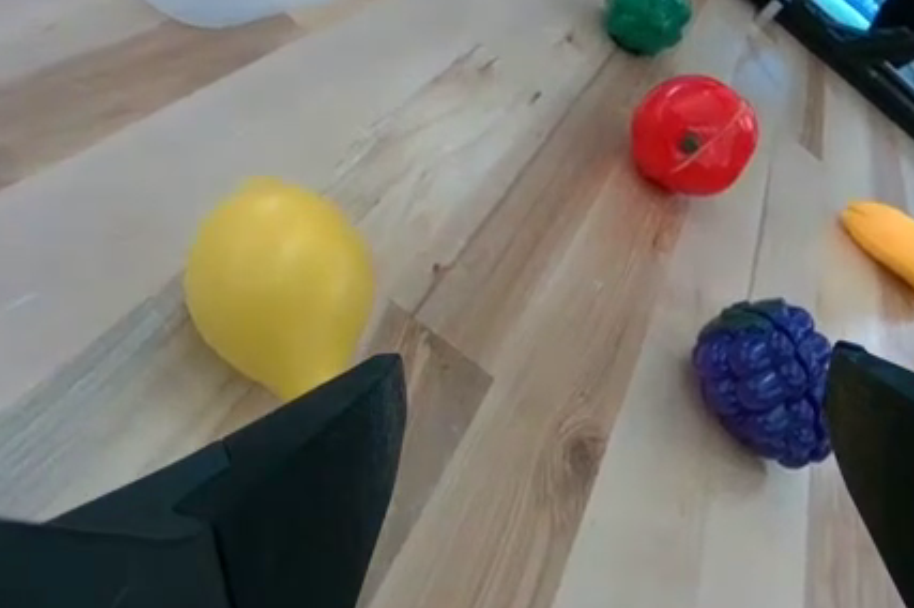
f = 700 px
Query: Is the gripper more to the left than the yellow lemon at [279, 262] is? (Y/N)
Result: N
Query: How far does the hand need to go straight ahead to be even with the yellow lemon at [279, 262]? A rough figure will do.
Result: 48 millimeters
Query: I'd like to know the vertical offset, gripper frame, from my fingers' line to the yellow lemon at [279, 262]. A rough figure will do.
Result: 2 millimeters up
